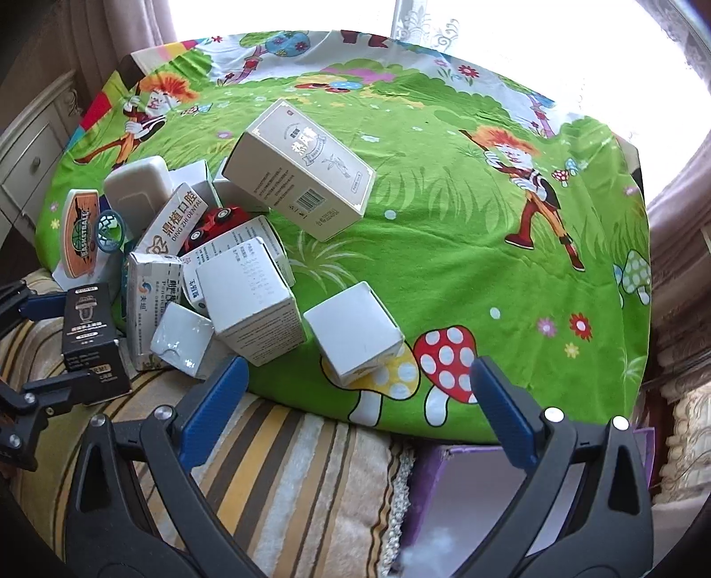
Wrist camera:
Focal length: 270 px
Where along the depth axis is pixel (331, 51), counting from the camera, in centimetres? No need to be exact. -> 42 centimetres
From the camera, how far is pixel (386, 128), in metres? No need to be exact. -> 0.31 metres
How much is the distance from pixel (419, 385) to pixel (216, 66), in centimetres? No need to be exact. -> 65 centimetres
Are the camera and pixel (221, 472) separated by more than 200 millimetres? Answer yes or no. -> no
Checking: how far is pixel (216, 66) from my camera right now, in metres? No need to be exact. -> 0.39 metres
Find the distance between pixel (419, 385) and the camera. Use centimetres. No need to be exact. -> 17 centimetres
